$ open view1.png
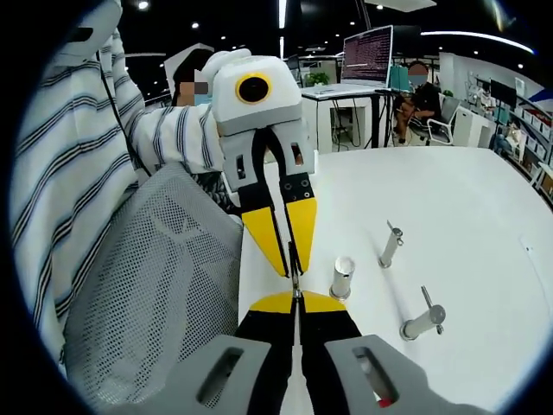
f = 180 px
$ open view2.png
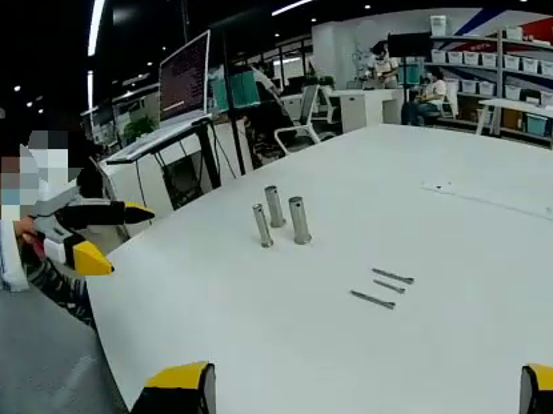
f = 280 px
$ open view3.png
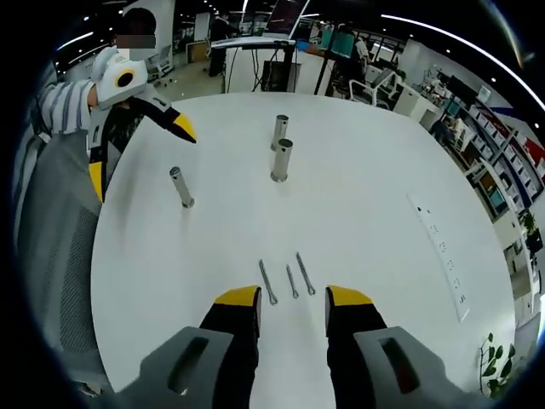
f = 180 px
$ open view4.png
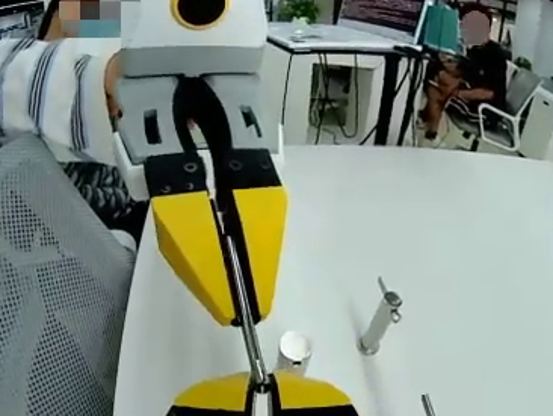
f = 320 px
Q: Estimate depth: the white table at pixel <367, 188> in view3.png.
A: 11.5 inches, roughly.
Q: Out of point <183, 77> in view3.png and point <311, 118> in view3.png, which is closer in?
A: The nearer one is point <311, 118> in view3.png.
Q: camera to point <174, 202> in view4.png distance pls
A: Estimated at 4.3 inches.
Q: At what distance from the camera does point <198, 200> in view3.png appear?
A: Close to 8.9 inches.
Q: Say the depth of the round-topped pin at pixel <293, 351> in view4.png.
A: I'd say 6.3 inches.
